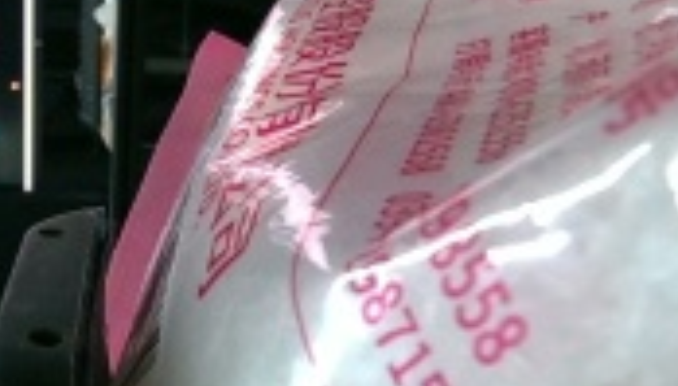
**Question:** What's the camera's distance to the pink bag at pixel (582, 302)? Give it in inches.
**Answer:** 2.5

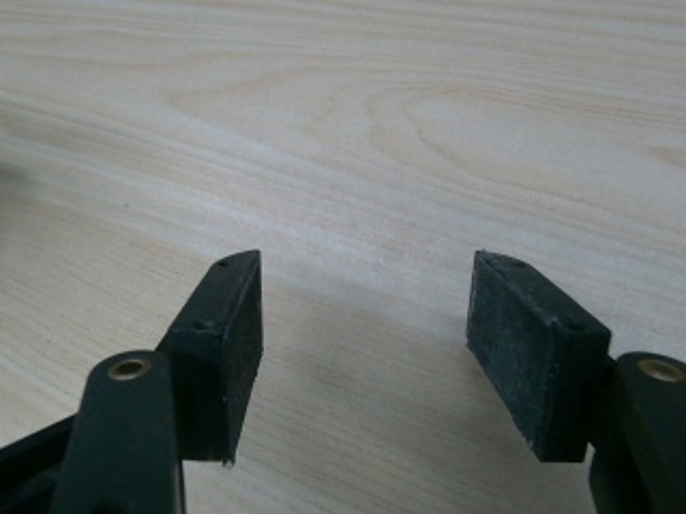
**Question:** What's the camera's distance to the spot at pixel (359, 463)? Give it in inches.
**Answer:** 4.2

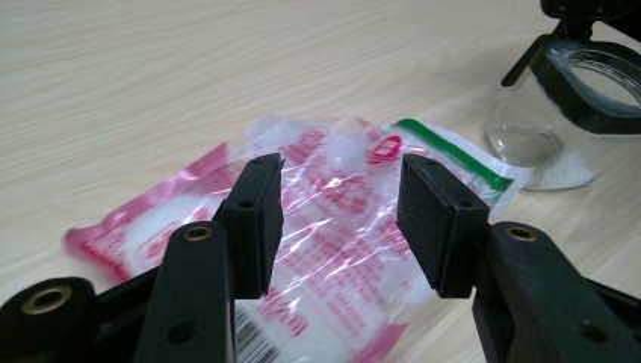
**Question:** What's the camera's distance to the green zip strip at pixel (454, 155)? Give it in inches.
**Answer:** 8.4

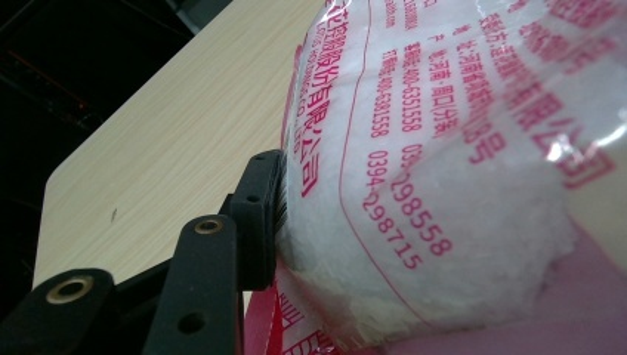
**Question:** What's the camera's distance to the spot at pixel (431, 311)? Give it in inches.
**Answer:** 2.5

